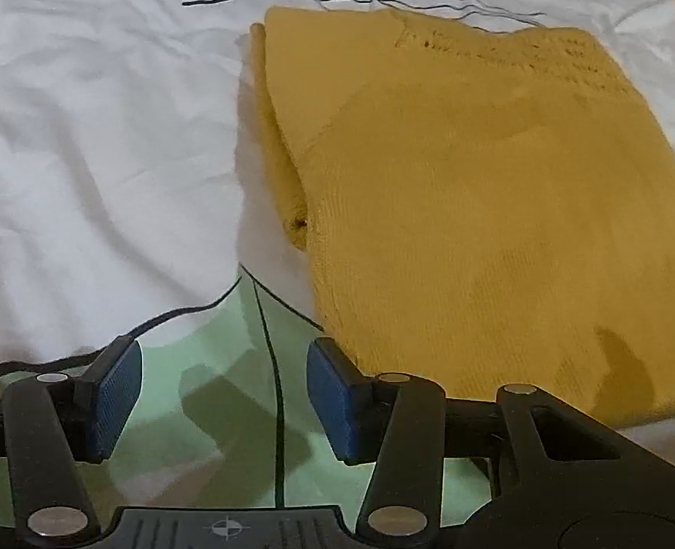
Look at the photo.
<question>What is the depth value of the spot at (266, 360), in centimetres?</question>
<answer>The depth is 17.7cm.</answer>
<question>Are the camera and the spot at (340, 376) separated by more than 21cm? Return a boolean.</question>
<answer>false</answer>
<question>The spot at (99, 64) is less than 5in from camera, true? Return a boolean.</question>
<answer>false</answer>
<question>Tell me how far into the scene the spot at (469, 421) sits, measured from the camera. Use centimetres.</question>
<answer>Roughly 9.7cm from the viewpoint.</answer>
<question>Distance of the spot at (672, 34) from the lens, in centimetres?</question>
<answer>That's 39.6cm.</answer>
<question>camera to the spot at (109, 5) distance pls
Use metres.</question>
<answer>Maybe 0.281m.</answer>
